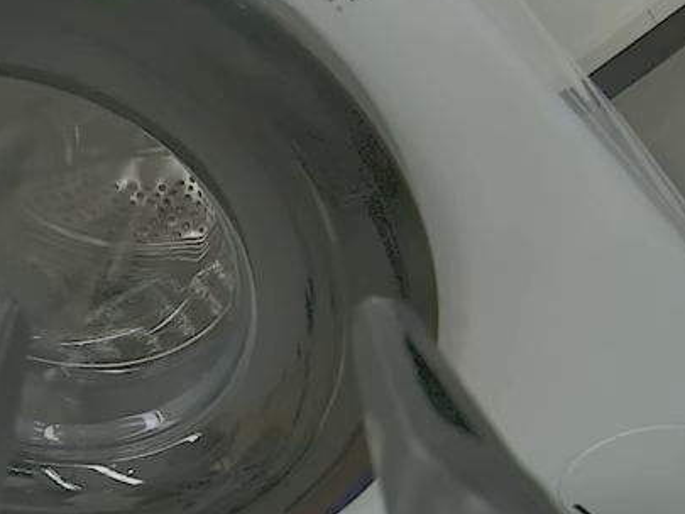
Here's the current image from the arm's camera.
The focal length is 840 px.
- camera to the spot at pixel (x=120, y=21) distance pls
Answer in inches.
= 14.5
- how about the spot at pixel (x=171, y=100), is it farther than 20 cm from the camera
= yes
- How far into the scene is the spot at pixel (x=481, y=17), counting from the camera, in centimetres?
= 41.7
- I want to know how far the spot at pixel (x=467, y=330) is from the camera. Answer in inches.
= 20.7
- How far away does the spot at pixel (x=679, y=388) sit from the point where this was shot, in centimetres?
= 56.2
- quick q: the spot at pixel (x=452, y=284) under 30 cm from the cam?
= no
